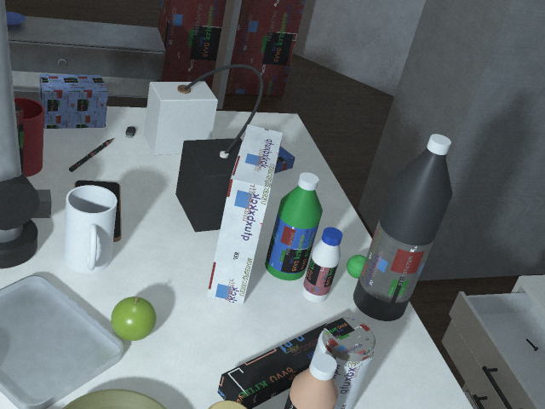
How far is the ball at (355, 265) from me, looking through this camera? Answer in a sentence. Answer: It's roughly 121.6 centimeters from the lens.
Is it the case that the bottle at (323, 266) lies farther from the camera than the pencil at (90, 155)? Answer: No
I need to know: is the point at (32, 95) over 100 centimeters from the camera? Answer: Yes
